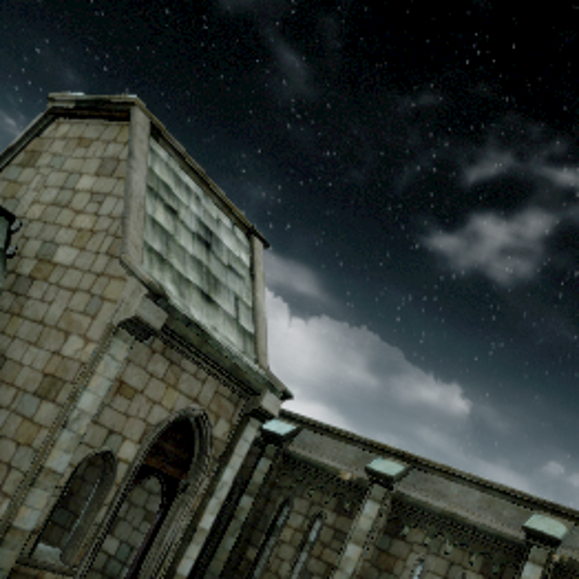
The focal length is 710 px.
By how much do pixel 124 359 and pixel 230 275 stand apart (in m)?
4.09

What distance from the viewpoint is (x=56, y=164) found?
13.7m

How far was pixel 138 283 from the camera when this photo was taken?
1084cm

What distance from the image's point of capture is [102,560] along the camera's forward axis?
13.7 meters

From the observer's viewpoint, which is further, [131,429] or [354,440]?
[354,440]

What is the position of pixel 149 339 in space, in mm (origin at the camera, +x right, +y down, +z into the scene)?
(-2223, 858, 11358)

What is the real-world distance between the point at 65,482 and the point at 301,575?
7.34 m

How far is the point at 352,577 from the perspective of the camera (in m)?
14.7

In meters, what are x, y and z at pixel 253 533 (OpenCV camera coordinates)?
(-0.88, 6.04, 16.80)

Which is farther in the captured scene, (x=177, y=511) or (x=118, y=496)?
(x=177, y=511)

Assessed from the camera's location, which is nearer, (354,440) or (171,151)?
(171,151)

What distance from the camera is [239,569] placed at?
16523 mm

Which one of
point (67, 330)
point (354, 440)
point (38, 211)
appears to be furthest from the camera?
point (354, 440)

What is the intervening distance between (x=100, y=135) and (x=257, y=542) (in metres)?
9.84

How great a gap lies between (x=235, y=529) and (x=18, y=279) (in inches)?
316

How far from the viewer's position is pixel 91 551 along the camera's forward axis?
11.0 m

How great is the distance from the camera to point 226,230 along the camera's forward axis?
49.9 feet

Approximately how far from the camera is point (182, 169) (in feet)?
47.0

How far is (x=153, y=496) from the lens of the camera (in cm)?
1390

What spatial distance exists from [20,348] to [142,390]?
2.05 metres

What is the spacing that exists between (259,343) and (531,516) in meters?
6.62

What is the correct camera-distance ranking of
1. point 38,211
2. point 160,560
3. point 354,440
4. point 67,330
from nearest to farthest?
point 67,330 < point 160,560 < point 38,211 < point 354,440

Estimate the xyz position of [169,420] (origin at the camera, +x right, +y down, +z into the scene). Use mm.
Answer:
(-2024, 2281, 11870)
